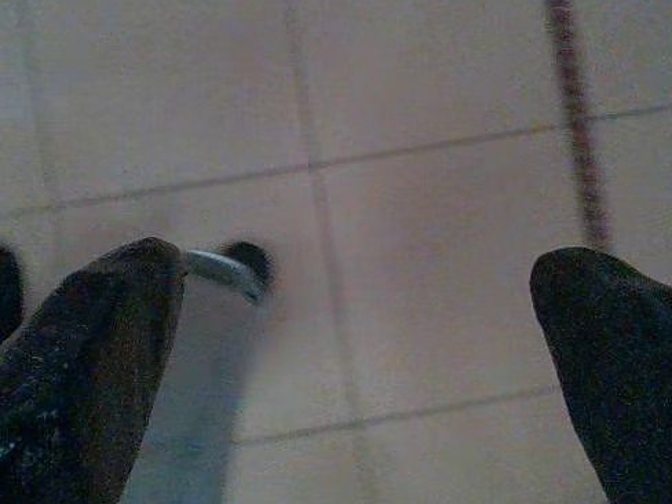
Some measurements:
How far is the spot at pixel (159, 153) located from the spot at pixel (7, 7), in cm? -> 23.5 cm
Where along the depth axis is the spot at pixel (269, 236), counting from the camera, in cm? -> 61.8 cm
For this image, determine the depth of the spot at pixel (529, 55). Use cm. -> 62.1 cm
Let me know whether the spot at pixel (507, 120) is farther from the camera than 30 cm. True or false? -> true
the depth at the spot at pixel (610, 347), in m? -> 0.080 m
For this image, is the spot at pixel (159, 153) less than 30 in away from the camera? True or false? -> true
